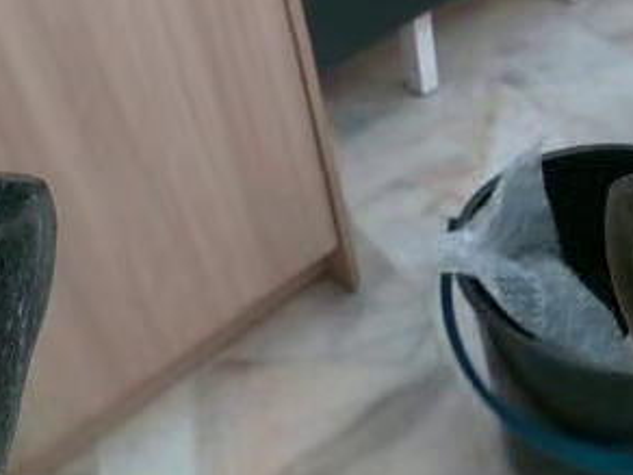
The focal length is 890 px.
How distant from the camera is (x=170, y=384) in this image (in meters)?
1.125

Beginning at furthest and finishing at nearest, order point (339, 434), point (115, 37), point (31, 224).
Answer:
point (339, 434) → point (115, 37) → point (31, 224)

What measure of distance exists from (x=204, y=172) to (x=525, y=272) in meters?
0.351

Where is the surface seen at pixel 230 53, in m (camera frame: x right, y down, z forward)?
(-0.090, -0.192, 0.904)

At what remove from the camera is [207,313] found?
1.054 m

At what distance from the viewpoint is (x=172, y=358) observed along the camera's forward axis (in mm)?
1050

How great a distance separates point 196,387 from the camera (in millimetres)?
1132

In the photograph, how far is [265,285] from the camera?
1.098 metres

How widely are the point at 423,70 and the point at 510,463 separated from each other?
28.94 inches

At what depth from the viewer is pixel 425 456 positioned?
1.006m

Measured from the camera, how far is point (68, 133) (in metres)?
0.827

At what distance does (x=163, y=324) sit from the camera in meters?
1.017

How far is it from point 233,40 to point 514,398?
0.445 meters

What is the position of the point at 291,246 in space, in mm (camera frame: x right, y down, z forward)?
(-33, 10, 1097)

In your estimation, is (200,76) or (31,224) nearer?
(31,224)

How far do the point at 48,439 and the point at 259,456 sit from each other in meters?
0.237

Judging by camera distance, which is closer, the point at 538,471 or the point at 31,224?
the point at 31,224

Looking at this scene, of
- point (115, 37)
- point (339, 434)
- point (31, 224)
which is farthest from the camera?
point (339, 434)

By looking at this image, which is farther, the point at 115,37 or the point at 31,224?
the point at 115,37

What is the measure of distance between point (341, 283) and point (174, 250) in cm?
31.1

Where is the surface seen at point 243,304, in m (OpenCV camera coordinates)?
(-0.091, 0.081, 1.088)

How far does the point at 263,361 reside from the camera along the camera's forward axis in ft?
3.759
